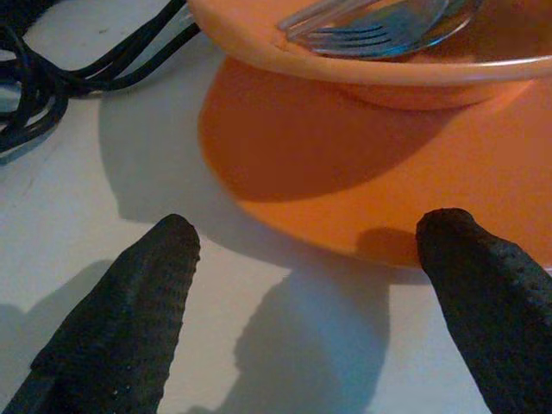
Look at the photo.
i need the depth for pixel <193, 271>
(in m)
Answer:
About 0.098 m.
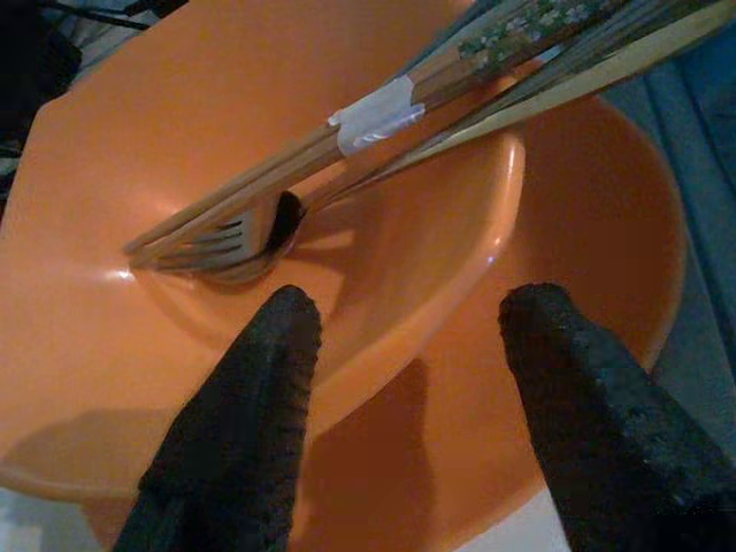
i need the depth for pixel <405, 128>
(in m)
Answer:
About 0.122 m.
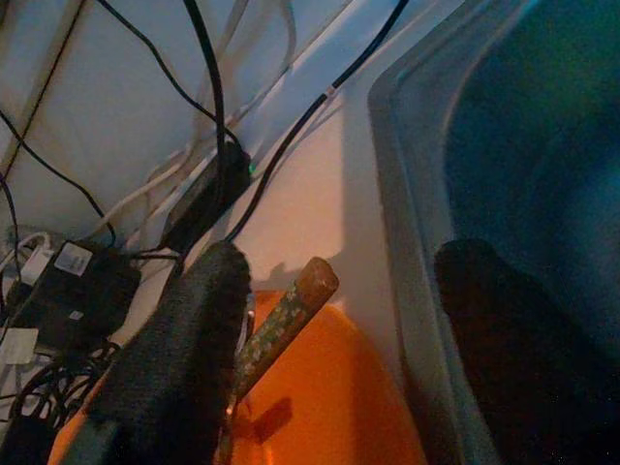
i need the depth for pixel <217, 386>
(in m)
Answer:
About 0.071 m.
